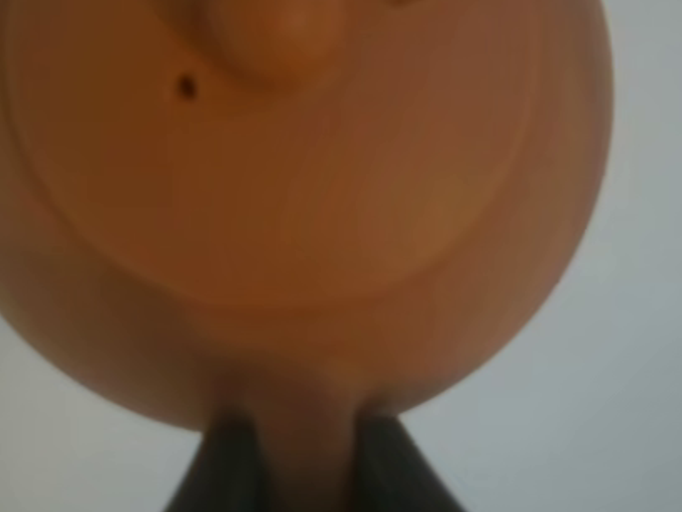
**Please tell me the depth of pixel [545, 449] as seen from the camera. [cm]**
40.7

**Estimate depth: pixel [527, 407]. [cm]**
40.2

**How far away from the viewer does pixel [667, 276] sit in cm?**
39.2

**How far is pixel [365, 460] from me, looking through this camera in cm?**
10.5

